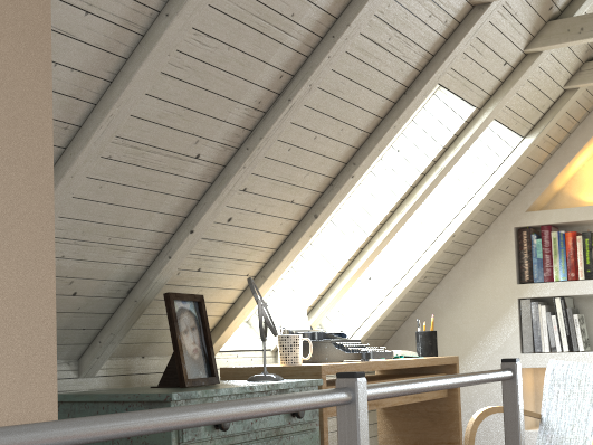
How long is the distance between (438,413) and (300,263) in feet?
3.11

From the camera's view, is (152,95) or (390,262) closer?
(152,95)

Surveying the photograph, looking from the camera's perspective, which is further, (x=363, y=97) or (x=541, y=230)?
(x=541, y=230)

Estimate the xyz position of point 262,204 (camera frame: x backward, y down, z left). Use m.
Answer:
(-2.99, -0.05, 0.10)

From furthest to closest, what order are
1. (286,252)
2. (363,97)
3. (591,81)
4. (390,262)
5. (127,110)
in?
(390,262) → (591,81) → (286,252) → (363,97) → (127,110)

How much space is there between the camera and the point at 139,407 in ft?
7.70

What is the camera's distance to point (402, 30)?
9.33 ft

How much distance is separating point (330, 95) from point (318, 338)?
40.7 inches

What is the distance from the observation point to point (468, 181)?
13.9 feet

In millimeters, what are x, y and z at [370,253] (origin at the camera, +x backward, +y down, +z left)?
(-3773, 119, -281)

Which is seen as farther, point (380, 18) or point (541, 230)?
point (541, 230)

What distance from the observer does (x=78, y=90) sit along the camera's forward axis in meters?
2.08

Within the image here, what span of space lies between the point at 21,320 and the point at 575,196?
11.9ft

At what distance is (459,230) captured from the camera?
169 inches

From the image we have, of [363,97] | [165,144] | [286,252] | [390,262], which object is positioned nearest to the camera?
[165,144]

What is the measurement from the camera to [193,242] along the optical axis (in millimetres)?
2769

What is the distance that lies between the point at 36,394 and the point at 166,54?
87 centimetres

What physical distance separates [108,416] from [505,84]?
9.71 ft

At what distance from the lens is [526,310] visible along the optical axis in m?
4.57

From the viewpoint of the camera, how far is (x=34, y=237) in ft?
5.22

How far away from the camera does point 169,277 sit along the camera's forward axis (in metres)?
2.81

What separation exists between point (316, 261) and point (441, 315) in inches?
45.1

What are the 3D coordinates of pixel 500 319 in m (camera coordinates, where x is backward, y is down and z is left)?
(-4.61, 0.45, -0.95)
